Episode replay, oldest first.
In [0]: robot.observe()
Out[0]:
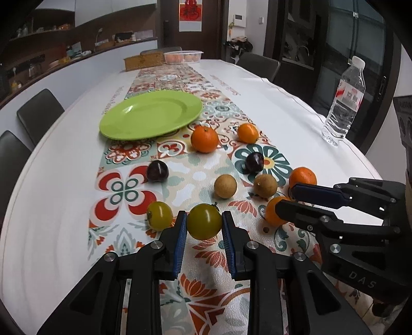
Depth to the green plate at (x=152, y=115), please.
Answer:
Around 30.3 cm.
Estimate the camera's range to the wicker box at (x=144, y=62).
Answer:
Around 76.5 cm.
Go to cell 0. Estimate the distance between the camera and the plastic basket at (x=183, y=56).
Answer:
Around 76.7 cm.
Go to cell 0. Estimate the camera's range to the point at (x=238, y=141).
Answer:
Around 25.4 cm.
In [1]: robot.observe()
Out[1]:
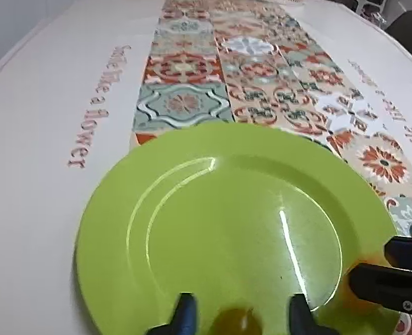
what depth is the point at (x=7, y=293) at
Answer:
Around 16.8 cm.
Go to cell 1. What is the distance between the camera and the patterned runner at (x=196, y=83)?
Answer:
Around 36.3 cm.
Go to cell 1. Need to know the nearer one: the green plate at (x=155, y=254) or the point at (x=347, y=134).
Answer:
The green plate at (x=155, y=254).
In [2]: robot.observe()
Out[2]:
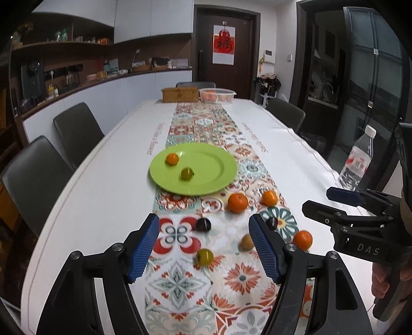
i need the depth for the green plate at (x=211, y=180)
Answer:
Around 36.8 cm.
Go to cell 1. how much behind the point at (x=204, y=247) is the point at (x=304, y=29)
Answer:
Around 38.4 cm.
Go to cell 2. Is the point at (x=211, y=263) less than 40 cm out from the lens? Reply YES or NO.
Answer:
YES.
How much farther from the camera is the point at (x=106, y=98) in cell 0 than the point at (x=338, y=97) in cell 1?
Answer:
5.7 cm.
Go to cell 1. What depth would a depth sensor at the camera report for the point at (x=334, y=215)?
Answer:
Around 21.5 cm.
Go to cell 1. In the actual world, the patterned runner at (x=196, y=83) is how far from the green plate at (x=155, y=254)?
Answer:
Around 23.4 cm.
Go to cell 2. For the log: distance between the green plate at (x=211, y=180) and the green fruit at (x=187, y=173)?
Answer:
Around 5.9 cm.
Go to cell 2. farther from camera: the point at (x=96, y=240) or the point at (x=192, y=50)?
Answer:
The point at (x=192, y=50).
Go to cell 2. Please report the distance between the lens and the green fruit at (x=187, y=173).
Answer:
Around 36.1 cm.
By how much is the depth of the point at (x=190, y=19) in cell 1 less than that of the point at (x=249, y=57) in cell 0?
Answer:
15.4 cm.
